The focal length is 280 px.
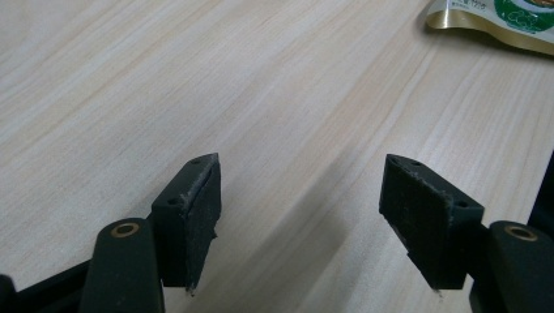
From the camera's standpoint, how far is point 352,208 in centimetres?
12.4

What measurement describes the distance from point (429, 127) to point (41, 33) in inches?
7.49

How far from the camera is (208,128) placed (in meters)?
0.126

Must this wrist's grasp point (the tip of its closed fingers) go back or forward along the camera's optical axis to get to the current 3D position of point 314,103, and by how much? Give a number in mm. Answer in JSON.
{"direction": "forward", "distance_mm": 26}

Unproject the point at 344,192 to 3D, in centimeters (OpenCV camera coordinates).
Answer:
(3.0, 1.6, 12.6)

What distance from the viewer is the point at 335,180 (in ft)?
0.416

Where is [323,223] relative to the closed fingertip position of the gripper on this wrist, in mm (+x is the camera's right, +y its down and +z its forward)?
(9, 22, 7)

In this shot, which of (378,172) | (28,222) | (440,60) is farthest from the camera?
(440,60)

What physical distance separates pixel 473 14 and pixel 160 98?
0.171m

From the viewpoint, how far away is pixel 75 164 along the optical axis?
112 mm

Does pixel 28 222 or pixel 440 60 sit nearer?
pixel 28 222

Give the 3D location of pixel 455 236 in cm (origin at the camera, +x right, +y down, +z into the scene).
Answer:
(4.1, 1.9, 6.4)

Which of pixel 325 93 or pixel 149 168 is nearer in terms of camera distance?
pixel 149 168

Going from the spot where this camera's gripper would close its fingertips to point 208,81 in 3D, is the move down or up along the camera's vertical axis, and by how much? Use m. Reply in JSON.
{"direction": "up", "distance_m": 0.042}

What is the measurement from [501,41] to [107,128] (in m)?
0.225

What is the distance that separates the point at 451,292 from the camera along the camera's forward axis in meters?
0.104

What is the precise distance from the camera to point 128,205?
0.363 ft

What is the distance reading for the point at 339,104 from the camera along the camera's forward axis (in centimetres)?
14.0

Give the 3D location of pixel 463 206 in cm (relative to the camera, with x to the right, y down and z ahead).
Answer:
(4.3, 1.2, 6.4)

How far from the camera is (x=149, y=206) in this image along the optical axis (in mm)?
111

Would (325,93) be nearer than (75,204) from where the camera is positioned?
No

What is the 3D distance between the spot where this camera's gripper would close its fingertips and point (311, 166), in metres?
0.016

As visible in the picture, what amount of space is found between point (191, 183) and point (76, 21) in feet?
0.379

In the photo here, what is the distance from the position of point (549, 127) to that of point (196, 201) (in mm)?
194

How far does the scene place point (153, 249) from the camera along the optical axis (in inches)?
2.27

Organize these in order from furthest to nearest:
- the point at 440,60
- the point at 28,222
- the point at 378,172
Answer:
1. the point at 440,60
2. the point at 378,172
3. the point at 28,222

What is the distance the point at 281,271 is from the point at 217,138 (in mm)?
62
